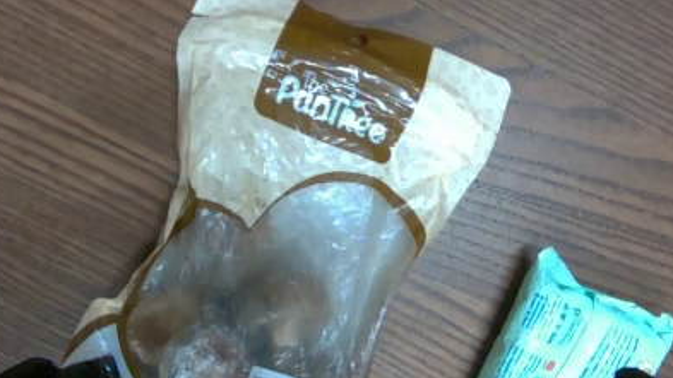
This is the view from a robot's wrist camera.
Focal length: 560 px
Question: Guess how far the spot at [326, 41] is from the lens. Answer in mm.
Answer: 253 mm.

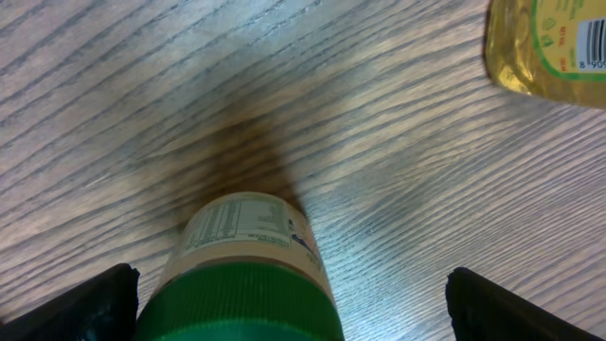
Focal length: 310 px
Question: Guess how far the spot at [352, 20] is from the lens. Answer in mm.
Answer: 133 mm.

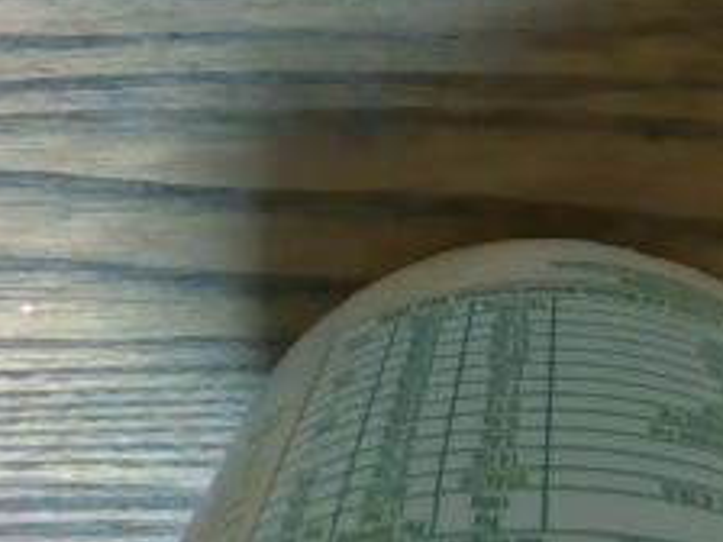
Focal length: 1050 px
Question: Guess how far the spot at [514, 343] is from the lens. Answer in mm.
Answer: 87 mm.

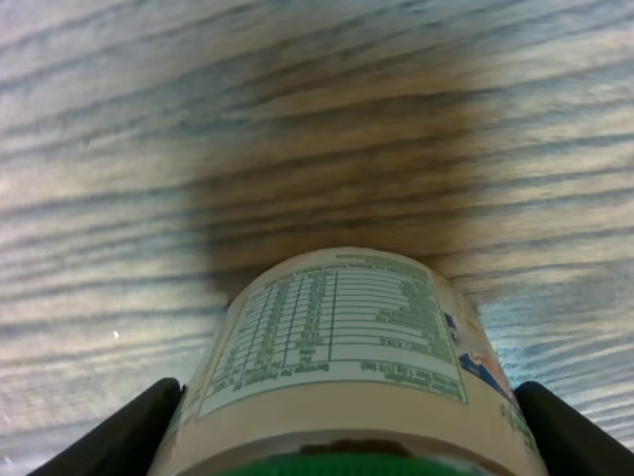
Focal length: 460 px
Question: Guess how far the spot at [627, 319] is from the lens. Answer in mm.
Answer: 109 mm.

